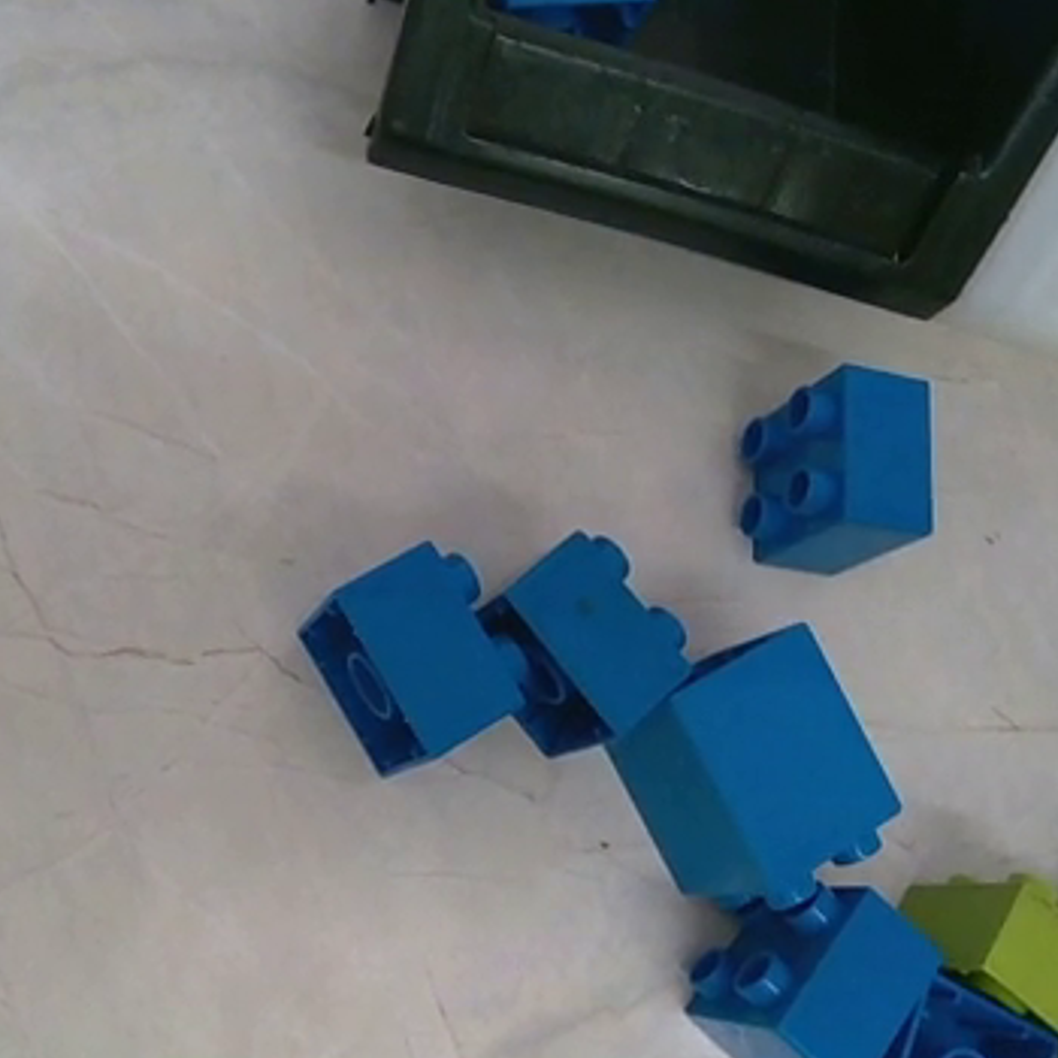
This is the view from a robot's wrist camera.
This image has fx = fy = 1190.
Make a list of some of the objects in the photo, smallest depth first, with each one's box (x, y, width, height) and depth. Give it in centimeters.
- blue toy brick: [299, 541, 224, 236]; 19.0 cm
- blue toy brick: [481, 532, 208, 224]; 19.9 cm
- blue toy brick: [608, 623, 293, 284]; 20.3 cm
- blue toy brick: [741, 366, 193, 208]; 22.0 cm

